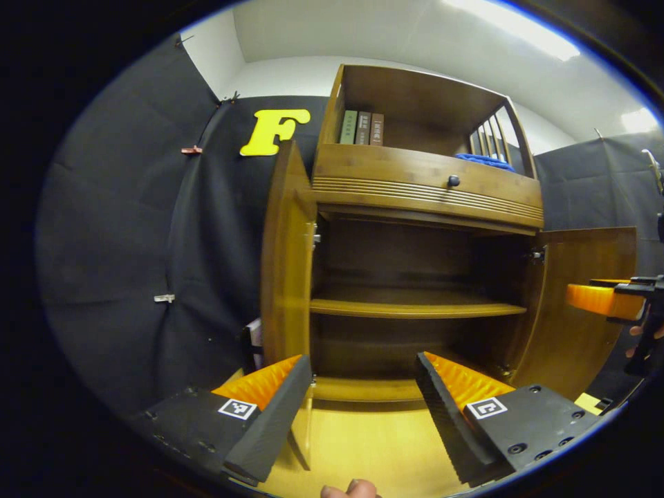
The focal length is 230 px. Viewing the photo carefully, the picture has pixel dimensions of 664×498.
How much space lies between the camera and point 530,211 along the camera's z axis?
1.189 feet

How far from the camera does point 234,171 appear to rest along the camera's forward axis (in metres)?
0.83

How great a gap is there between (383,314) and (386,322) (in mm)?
390

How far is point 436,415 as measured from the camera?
7.1 cm

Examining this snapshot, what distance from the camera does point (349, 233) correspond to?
76.4 centimetres

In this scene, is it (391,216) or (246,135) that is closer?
(391,216)

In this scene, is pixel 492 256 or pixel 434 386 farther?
pixel 492 256

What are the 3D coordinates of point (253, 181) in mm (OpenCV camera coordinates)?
(-331, -314, 840)

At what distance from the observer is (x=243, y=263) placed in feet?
2.76

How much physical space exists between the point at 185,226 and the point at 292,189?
0.86 m

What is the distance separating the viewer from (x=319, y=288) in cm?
61.7

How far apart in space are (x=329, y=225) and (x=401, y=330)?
51.2cm

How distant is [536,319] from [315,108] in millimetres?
1256

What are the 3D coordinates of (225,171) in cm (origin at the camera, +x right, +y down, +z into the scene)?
(-47.1, -37.9, 83.0)

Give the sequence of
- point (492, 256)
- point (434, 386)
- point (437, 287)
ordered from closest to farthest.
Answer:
point (434, 386) < point (492, 256) < point (437, 287)

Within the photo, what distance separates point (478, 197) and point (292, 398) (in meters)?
0.49

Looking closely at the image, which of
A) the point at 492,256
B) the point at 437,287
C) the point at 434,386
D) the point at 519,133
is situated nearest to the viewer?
the point at 434,386

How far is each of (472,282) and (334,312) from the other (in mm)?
598

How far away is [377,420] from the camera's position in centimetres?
40.7

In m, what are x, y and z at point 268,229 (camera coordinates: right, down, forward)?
(-0.040, -0.014, 0.135)

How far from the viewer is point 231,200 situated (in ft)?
2.73

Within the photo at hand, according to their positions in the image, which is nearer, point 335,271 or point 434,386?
point 434,386

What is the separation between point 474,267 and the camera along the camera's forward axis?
71.0 centimetres
